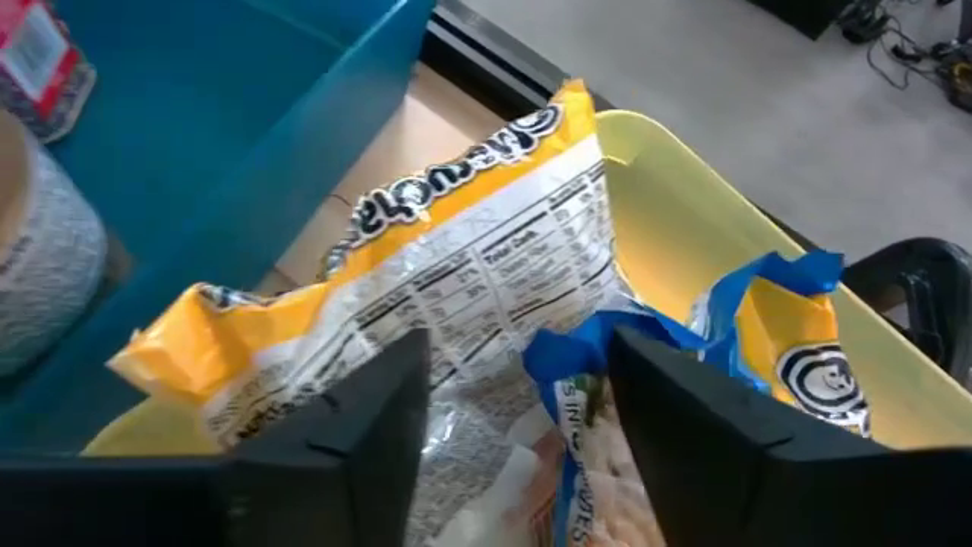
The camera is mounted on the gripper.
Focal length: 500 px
What forward advance puts the fingertips level with the handle? [centimeters] Just the number. 10.6
From the wrist camera view, is the handle on the gripper's left side? no
